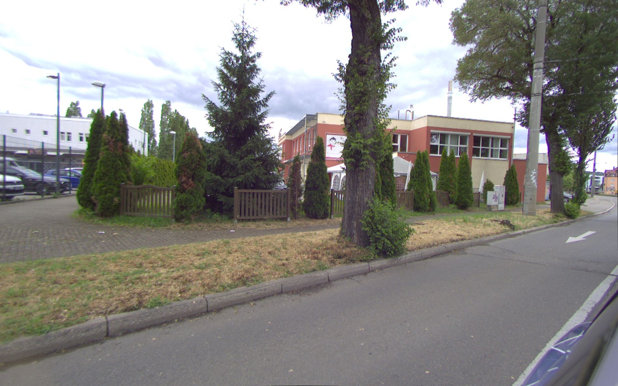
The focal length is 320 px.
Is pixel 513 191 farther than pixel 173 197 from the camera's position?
Yes

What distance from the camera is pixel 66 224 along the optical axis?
8939mm

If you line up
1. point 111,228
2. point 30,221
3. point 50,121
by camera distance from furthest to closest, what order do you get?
point 50,121, point 30,221, point 111,228

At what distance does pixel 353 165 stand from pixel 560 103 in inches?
667

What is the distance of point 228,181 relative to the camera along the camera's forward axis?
1075 centimetres

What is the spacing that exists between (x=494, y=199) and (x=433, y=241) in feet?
49.6

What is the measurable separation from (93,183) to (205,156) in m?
3.51

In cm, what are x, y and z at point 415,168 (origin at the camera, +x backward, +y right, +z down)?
(-1636, 565, -102)

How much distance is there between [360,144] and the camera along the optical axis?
6.15 meters

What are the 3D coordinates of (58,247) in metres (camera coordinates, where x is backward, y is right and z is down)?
(-6.35, -4.90, 1.11)

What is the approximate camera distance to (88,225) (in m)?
8.92

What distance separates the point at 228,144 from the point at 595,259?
1091 centimetres

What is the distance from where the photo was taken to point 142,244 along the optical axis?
6835mm

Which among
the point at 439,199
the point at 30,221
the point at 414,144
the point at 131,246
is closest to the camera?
the point at 131,246

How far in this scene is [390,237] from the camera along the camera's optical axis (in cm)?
648

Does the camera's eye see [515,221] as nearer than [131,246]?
No

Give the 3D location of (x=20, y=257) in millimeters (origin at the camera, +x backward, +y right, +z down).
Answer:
(-5350, -4756, 1104)

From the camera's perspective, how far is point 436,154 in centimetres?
2655

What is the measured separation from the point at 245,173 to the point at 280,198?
1402 mm

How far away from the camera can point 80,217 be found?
10.3 metres

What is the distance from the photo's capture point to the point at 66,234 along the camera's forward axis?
24.9 ft

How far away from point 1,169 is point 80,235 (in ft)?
26.9
